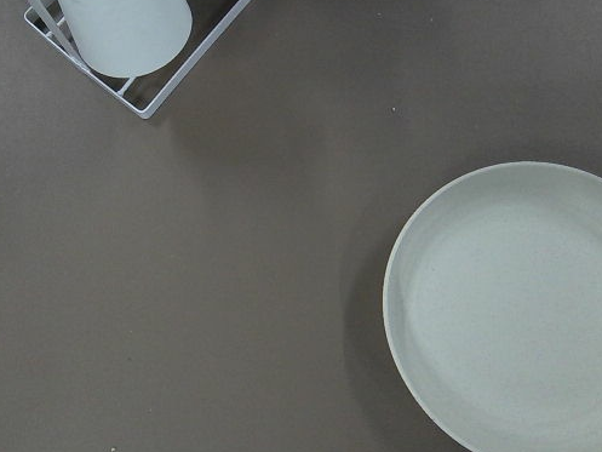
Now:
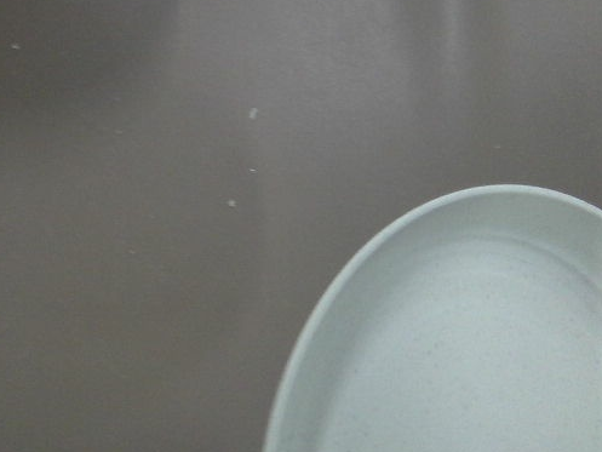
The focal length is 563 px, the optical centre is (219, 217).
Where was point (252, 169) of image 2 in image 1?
out of view
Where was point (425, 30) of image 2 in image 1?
out of view
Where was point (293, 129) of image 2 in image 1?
out of view
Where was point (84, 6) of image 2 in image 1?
out of view
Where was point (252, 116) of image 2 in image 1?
out of view
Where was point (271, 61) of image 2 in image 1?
out of view
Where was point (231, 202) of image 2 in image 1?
out of view
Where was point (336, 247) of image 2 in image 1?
out of view
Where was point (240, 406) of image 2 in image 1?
out of view
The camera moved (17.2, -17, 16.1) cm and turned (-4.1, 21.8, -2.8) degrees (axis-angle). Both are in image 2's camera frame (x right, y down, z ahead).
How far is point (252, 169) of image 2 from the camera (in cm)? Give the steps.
Same point in image 1: out of view, so can't triangulate
Depth ≈ 35.1 cm
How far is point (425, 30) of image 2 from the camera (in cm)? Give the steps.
Same point in image 1: out of view, so can't triangulate
Depth ≈ 40.1 cm
